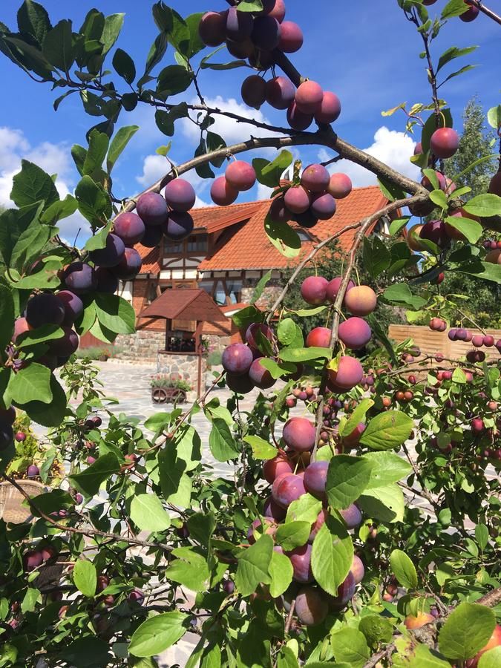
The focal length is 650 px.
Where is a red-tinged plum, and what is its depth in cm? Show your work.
Position in the image: (311, 606)
Edge pixels: (308, 587), (314, 626)
Size in pixels = sqrt((314 - 308)**2 + (626 - 587)**2) = 39 px
Real size ~ 3.2 cm
Distance = focal length * real size / size in pixels = 650 * 3.2 / 39 = 53.3 cm
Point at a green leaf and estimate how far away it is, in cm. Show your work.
Position in the image: (332, 555)
Edge pixels: (329, 593), (334, 519)
Size in pixels = sqrt((334 - 329)**2 + (593 - 519)**2) = 74 px
Real size ~ 5.7 cm
Distance = focal length * real size / size in pixels = 650 * 5.7 / 74 = 50.1 cm
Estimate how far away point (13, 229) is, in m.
0.510
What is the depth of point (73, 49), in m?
0.650
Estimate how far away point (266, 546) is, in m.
0.471
